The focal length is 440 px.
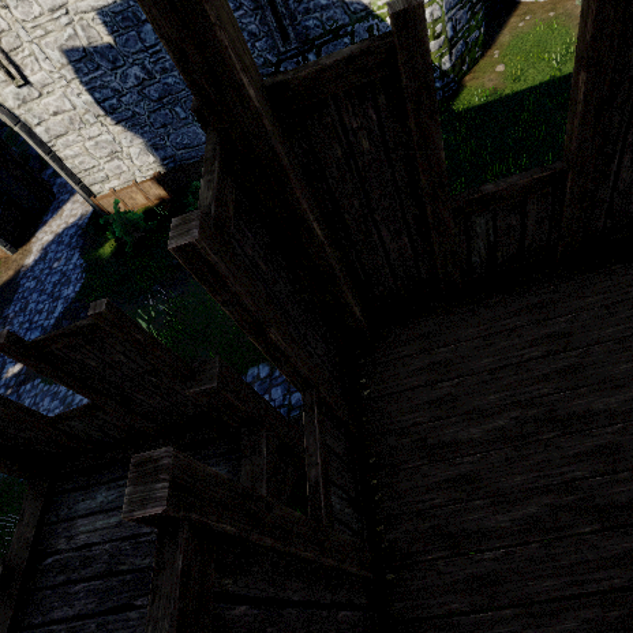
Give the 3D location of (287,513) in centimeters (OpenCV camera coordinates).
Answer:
(-11, 77, 165)

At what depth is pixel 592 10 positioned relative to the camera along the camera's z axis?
2.12 m

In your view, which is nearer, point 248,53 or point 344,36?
point 248,53

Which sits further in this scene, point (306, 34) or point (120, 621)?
point (306, 34)

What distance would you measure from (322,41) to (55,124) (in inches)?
382

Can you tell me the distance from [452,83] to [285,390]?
13.6 metres

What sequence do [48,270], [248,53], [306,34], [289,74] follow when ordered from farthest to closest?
[48,270]
[306,34]
[289,74]
[248,53]

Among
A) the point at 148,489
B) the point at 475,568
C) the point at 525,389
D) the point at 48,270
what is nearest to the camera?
the point at 148,489

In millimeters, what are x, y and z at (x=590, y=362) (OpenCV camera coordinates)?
(2004, 344, 2989)

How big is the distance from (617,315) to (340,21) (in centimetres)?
1471

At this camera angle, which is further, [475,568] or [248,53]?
[475,568]

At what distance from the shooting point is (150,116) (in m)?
16.7

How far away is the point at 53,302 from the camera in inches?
695

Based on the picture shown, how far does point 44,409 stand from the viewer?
44.9 feet

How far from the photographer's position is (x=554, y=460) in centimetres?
271

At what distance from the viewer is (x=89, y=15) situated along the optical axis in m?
14.3

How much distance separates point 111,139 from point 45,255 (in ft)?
20.2

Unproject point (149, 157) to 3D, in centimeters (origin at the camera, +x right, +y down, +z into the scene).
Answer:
(-621, -590, 1784)

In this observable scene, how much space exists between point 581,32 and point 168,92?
1629 centimetres

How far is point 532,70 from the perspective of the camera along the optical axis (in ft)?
51.0

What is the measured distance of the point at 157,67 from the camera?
15.4 metres

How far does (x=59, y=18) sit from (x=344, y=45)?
8.47m

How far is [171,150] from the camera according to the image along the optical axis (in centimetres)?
1767
